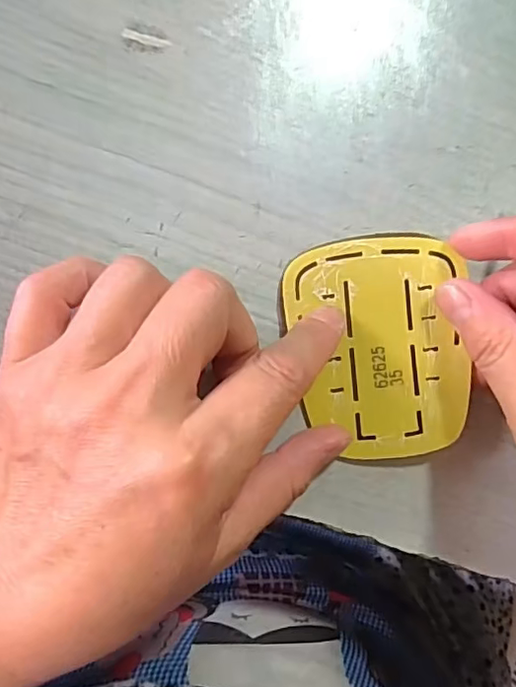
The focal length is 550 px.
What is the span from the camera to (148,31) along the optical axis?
20.4cm

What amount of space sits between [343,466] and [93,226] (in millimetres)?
132

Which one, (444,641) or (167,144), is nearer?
(167,144)

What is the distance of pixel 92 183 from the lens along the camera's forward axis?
20.3 centimetres

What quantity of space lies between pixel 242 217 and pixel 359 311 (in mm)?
58

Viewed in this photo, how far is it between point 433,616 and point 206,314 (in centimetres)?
35.1

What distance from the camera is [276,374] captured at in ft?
0.553

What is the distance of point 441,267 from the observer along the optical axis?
0.214 meters

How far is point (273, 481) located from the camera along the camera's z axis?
0.624 feet

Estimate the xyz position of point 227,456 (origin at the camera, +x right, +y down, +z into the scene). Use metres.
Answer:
(-0.008, 0.032, 0.153)

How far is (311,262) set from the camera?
21.2 cm

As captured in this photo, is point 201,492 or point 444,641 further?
point 444,641

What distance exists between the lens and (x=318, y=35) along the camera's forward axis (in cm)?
21.4

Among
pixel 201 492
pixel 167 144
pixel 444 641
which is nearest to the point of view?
pixel 201 492

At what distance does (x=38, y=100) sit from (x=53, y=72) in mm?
11

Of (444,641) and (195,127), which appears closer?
(195,127)

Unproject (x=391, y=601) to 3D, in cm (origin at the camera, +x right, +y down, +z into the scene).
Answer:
(8.5, 16.4, 34.9)

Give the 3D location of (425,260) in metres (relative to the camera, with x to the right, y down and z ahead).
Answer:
(0.065, -0.032, 0.214)

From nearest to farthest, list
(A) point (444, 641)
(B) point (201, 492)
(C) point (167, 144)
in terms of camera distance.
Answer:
(B) point (201, 492), (C) point (167, 144), (A) point (444, 641)

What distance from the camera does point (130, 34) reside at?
20.3 centimetres

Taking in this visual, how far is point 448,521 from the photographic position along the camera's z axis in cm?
22.3

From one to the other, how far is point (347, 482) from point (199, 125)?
148 millimetres

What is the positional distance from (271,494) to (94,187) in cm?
12.7
